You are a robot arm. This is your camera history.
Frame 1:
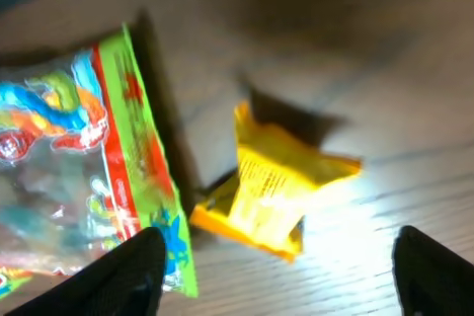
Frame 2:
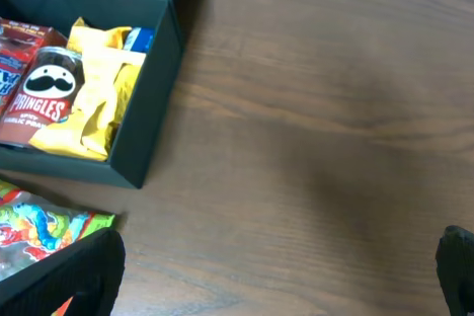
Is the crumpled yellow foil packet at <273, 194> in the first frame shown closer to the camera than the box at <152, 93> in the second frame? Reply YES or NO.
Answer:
YES
